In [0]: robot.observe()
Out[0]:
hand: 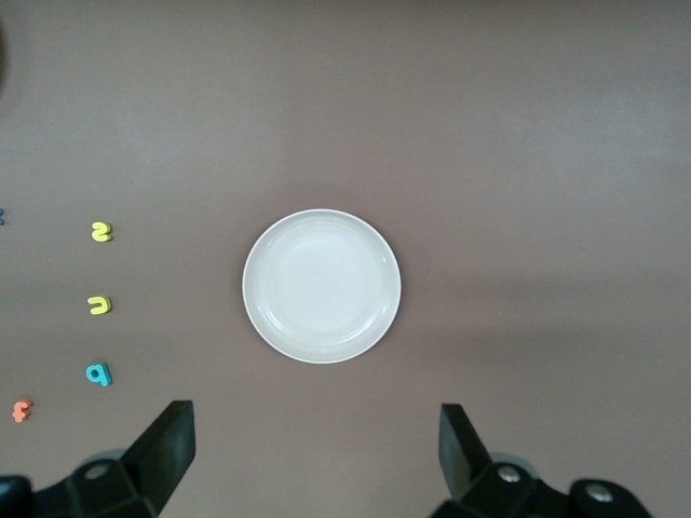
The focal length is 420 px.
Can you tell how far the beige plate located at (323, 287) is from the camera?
54cm
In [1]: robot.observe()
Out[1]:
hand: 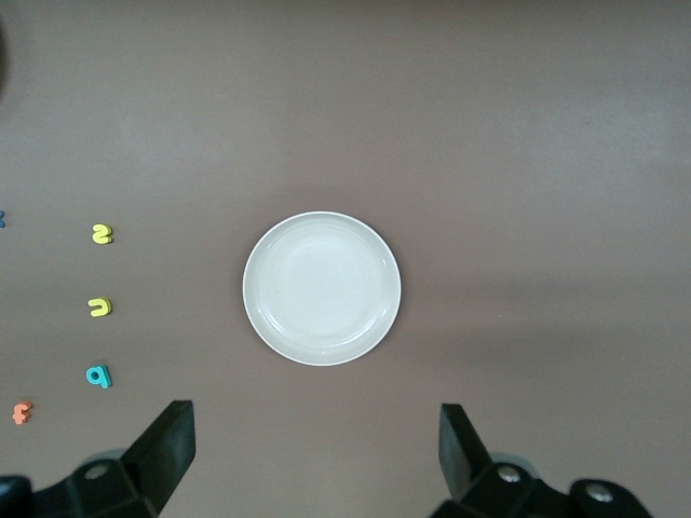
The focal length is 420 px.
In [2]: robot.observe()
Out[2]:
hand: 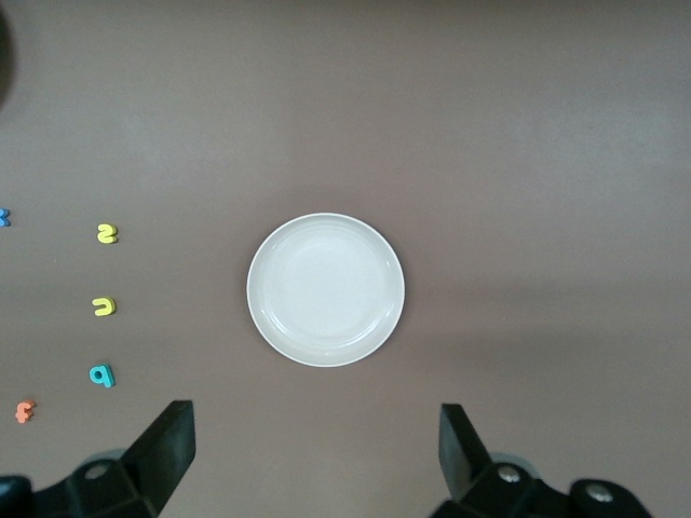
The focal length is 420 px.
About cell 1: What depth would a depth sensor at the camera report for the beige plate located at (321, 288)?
54cm
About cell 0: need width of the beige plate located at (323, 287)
20cm
